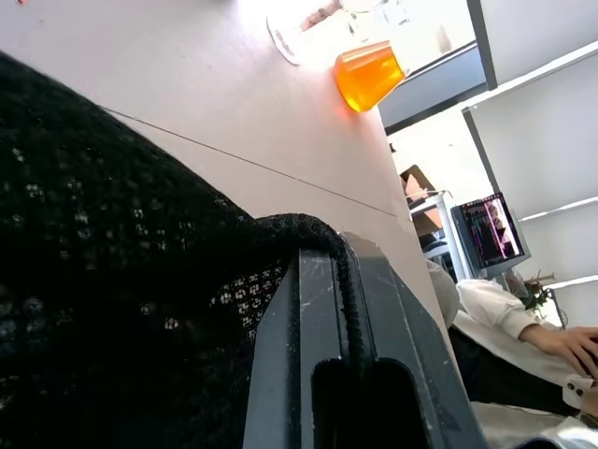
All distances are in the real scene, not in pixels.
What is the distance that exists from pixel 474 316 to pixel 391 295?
1.039 m

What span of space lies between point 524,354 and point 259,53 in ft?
3.028

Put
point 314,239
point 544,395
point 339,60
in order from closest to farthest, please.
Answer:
point 314,239 → point 339,60 → point 544,395

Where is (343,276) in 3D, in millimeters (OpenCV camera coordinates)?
(8, 9, 67)

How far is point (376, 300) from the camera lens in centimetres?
6.2

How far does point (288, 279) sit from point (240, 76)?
303 mm

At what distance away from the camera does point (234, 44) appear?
1.110 feet

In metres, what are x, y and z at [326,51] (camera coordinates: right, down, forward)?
(0.042, -0.277, 0.578)

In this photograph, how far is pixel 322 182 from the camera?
16.01 inches

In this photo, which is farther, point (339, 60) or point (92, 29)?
point (339, 60)

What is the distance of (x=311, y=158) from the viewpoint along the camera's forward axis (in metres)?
0.401

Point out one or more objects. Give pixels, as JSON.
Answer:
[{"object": "black drawstring pouch", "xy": [113, 309]}]

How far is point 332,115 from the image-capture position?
0.507m

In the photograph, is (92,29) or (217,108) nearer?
(92,29)

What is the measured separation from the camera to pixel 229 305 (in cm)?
10.1

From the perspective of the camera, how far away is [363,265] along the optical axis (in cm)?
6.9

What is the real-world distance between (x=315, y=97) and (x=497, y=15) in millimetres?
931

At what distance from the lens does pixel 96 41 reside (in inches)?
8.02
